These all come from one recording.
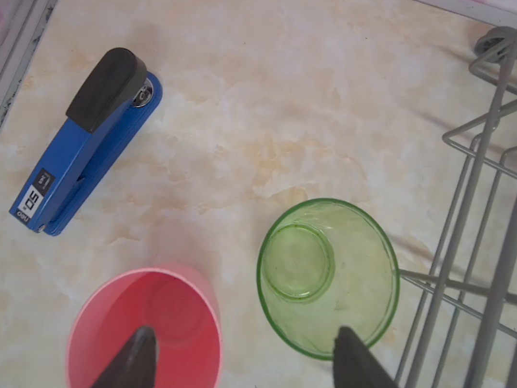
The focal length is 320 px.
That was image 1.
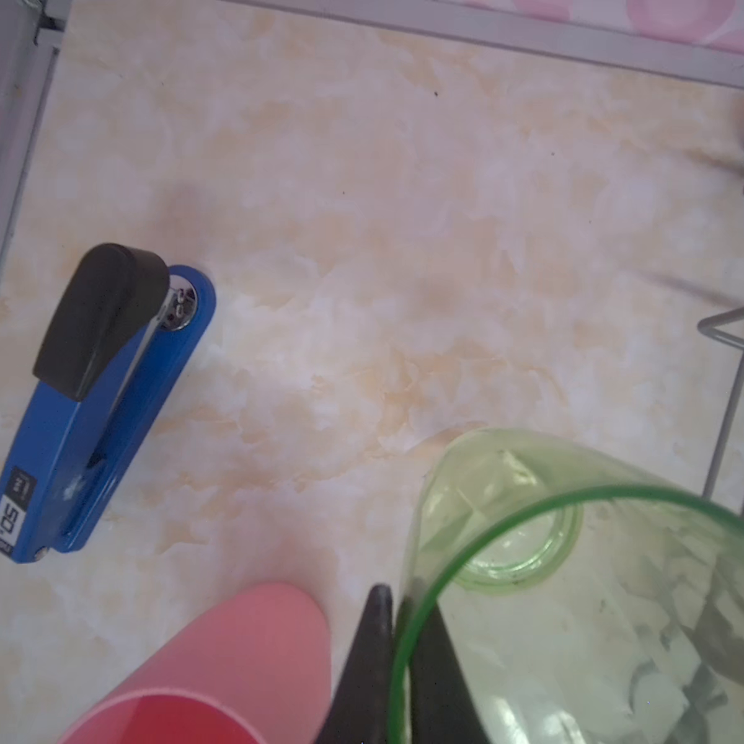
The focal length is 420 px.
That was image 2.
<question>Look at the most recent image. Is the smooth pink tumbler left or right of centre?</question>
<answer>left</answer>
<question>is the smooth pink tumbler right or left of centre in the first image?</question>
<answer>left</answer>
